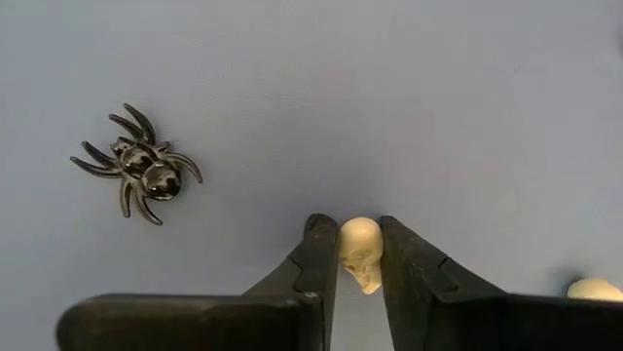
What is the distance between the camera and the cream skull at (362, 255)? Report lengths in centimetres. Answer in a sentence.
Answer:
The estimated depth of the cream skull at (362, 255) from the camera is 9.8 cm.
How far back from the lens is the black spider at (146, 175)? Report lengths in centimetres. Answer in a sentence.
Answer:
The z-distance from the camera to the black spider at (146, 175) is 9.1 cm.
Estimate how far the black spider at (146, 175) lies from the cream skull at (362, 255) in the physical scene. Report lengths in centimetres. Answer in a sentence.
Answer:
The straight-line distance between the cream skull at (362, 255) and the black spider at (146, 175) is 6.9 cm.
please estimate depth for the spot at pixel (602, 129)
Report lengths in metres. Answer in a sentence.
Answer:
Relative to the camera, the spot at pixel (602, 129) sits at a depth of 0.124 m.
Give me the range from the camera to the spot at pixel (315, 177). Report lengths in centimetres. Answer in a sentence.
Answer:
The spot at pixel (315, 177) has a depth from the camera of 10.5 cm.
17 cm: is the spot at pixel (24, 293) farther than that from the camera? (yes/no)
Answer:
No
